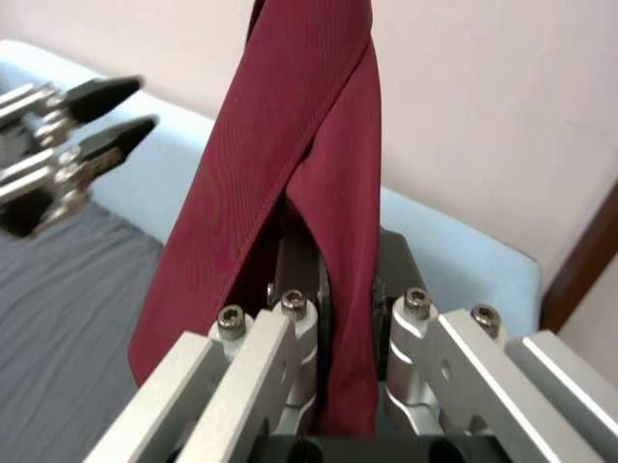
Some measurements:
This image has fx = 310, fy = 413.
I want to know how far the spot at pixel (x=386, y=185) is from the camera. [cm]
The camera is 76.5 cm from the spot at pixel (x=386, y=185).
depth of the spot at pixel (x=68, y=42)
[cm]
The depth is 115.1 cm.
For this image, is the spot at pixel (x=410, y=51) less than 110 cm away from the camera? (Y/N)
Y
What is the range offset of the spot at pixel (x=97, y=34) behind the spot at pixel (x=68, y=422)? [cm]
The spot at pixel (x=97, y=34) sits 28.0 cm further back.
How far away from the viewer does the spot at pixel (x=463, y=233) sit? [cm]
It's about 68.5 cm away.
